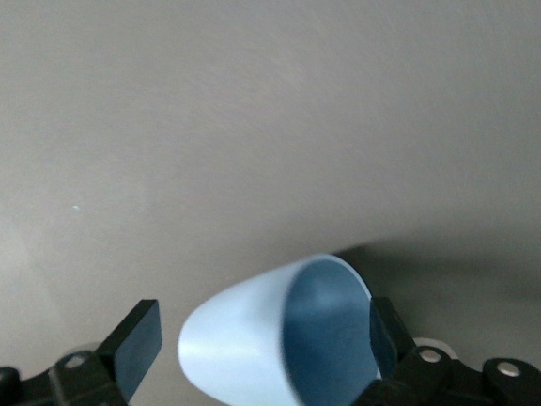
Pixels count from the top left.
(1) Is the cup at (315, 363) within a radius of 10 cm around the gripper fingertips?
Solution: yes
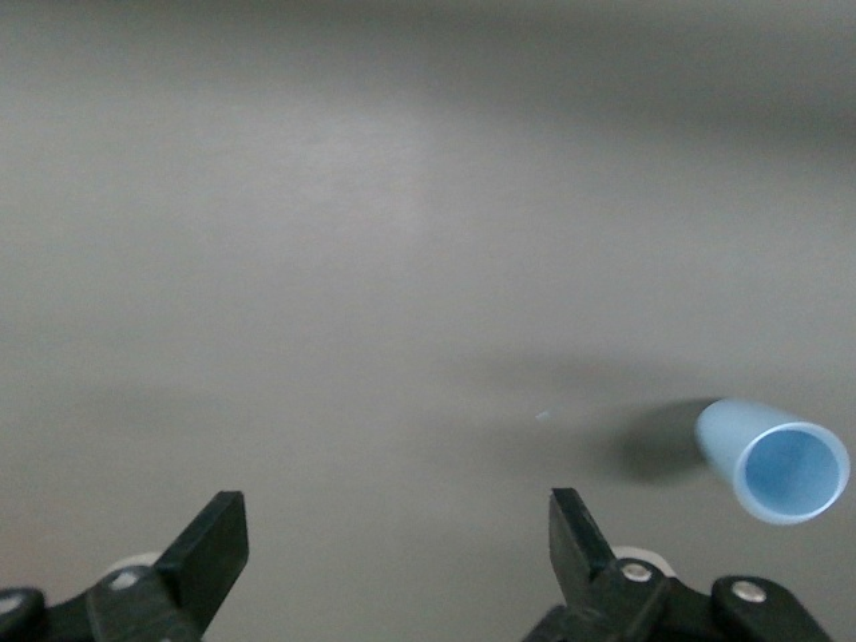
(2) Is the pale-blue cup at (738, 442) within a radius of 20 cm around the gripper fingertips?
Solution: no
